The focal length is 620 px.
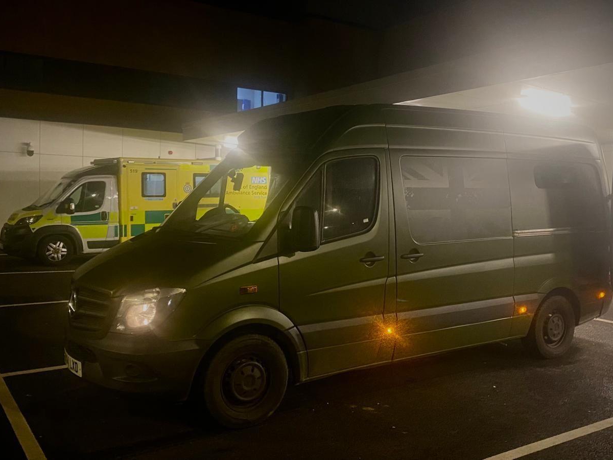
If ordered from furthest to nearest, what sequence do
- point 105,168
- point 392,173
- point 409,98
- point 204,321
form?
1. point 105,168
2. point 409,98
3. point 392,173
4. point 204,321

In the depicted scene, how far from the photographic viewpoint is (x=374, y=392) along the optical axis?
5452 mm

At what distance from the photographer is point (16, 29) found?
18.2 meters

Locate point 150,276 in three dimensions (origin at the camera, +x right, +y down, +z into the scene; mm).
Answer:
(-1115, 331, 4424)

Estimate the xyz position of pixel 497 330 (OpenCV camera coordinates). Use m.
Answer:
(1.87, 0.98, 5.98)

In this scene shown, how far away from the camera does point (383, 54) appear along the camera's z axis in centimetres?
2704

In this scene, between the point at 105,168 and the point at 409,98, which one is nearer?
the point at 409,98

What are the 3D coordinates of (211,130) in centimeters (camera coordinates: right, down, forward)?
(-274, -288, 1791)

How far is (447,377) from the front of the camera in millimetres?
5905

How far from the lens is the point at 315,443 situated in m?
4.38

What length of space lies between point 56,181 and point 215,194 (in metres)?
15.8

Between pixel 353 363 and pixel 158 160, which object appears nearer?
pixel 353 363

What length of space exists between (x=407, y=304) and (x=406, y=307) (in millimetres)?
32

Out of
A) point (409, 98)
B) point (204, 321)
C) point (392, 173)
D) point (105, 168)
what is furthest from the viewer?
point (105, 168)

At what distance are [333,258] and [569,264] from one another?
3050mm

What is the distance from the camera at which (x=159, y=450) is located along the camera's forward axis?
4.25 m

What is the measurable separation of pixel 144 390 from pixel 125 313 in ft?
1.81

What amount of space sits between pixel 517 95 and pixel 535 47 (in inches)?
104

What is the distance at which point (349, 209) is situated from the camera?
505 cm

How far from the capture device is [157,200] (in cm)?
1391

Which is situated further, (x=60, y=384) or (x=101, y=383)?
(x=60, y=384)

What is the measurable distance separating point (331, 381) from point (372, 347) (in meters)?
0.87

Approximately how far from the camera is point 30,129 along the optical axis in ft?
63.0
